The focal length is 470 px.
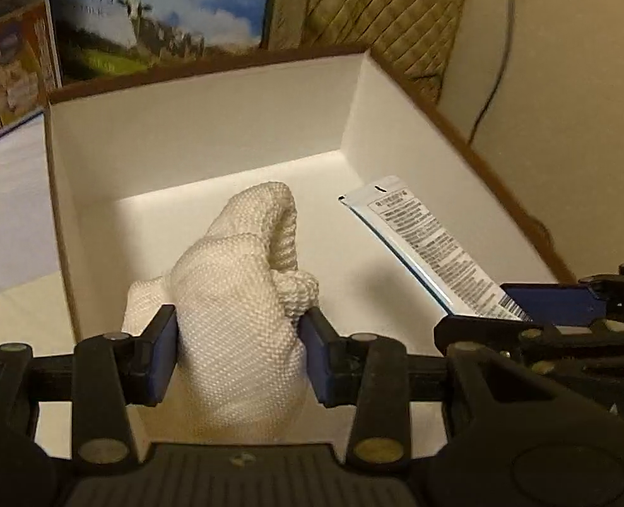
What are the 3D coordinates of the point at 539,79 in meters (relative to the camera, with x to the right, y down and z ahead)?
(0.366, -0.257, 0.643)

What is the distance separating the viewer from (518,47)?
0.647 meters

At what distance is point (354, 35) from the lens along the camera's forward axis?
0.605 metres

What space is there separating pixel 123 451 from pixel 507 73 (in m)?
0.785

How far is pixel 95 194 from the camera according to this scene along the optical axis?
33.4cm

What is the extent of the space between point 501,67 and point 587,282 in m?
0.618

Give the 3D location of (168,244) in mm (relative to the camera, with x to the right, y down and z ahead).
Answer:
(-107, -6, 340)

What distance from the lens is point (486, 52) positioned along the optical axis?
0.702 metres

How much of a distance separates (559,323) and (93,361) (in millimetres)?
191

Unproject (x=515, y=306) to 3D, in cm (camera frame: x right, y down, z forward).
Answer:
(9.6, 2.6, 20.6)

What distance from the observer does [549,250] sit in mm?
253

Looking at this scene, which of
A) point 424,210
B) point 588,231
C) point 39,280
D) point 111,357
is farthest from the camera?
point 588,231

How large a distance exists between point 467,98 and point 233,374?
779mm

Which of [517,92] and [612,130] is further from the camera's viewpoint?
[517,92]

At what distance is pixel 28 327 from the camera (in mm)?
279

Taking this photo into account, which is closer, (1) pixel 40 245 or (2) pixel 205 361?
(2) pixel 205 361

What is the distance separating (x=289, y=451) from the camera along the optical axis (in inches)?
2.54

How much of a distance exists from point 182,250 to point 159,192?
58mm

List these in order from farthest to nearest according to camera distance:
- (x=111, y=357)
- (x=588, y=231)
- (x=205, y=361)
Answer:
(x=588, y=231)
(x=205, y=361)
(x=111, y=357)

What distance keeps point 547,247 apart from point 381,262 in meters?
0.143

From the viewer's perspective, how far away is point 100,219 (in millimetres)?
335

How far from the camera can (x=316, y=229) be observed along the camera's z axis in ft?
1.232

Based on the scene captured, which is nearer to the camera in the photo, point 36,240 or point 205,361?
point 205,361
